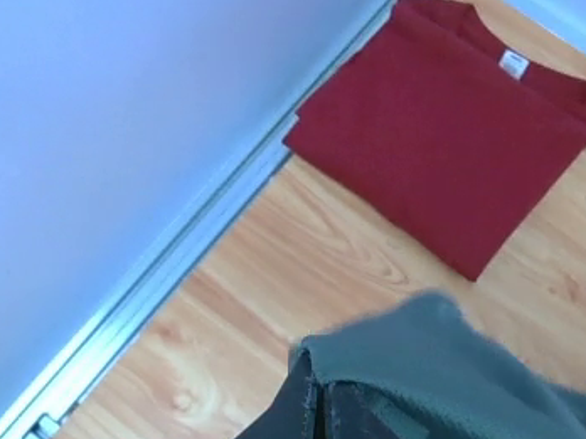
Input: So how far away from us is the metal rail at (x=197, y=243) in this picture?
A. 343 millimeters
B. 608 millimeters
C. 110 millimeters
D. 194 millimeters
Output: B
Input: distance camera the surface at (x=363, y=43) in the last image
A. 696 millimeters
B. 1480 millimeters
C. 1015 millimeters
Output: A
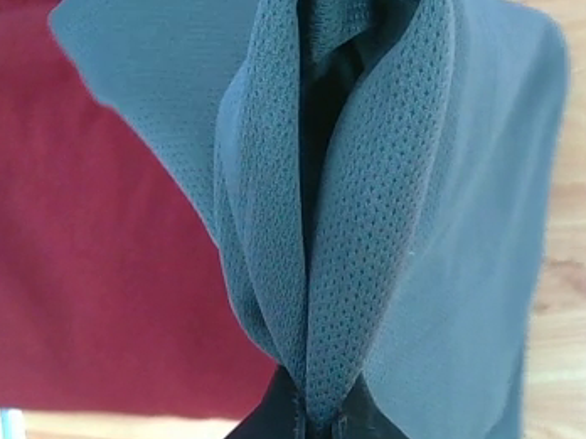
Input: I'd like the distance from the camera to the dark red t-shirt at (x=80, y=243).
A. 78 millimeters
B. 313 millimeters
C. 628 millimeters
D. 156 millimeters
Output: B
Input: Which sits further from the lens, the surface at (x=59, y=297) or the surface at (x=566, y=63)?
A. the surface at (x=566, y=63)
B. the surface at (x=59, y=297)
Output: B
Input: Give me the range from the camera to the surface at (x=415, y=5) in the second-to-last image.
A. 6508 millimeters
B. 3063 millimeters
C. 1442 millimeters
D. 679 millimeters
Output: D
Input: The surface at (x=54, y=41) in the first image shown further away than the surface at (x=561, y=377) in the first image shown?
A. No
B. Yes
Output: A
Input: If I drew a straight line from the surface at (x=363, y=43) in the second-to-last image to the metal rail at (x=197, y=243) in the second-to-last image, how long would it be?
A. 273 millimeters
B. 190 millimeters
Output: A
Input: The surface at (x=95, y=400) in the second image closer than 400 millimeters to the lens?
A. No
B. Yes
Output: B
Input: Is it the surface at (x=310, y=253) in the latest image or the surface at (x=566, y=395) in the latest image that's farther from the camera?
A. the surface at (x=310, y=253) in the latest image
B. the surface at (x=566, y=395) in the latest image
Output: B
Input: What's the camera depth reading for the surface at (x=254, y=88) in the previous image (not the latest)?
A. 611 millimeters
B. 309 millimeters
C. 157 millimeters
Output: A
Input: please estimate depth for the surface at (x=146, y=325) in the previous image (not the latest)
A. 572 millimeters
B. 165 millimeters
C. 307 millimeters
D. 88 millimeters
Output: A
